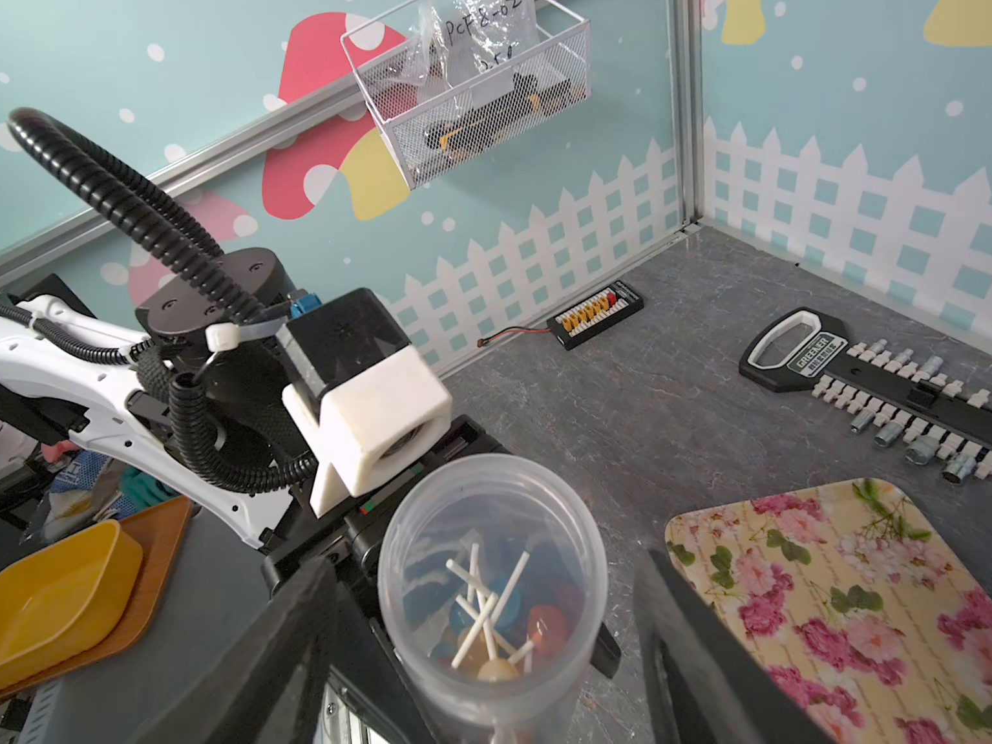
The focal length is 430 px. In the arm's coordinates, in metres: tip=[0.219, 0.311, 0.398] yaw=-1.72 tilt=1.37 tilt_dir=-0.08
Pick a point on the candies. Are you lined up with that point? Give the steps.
Candies: at (494, 620)
Going straight down, the gripper lands at: (501, 619)
Gap right in the image: about -0.002 m
Gap up in the image: about 0.001 m
Image right, in the arm's axes = (cos(yaw), sin(yaw)) = (cos(-1.72), sin(-1.72)) = (-0.149, -0.989)
Image up, in the arm's axes = (-sin(yaw), cos(yaw)) = (0.989, -0.149)
Move = gap right * image right + gap up * image up = -0.002 * (-0.149, -0.989) + 0.001 * (0.989, -0.149) = (0.001, 0.002) m
Target = tip + move = (0.219, 0.311) + (0.001, 0.002) = (0.220, 0.313) m
Distance to move = sqrt(0.001^2 + 0.002^2) = 0.002 m
Lined up (within 0.02 m)? 0.002 < 0.02, so yes
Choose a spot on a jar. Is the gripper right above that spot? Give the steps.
Jar: at (581, 546)
Going straight down, the gripper lands at: (501, 619)
Gap right in the image: about 0.022 m
Gap up in the image: about 0.014 m
Image right, in the arm's axes = (cos(yaw), sin(yaw)) = (cos(-1.72), sin(-1.72)) = (-0.149, -0.989)
Image up, in the arm's axes = (-sin(yaw), cos(yaw)) = (0.989, -0.149)
Move = gap right * image right + gap up * image up = 0.022 * (-0.149, -0.989) + 0.014 * (0.989, -0.149) = (0.011, -0.024) m
Target = tip + move = (0.219, 0.311) + (0.011, -0.024) = (0.230, 0.287) m
Distance to move = sqrt(0.011^2 + (-0.024)^2) = 0.026 m
Lined up (within 0.02 m)? 0.026 >= 0.02, so no
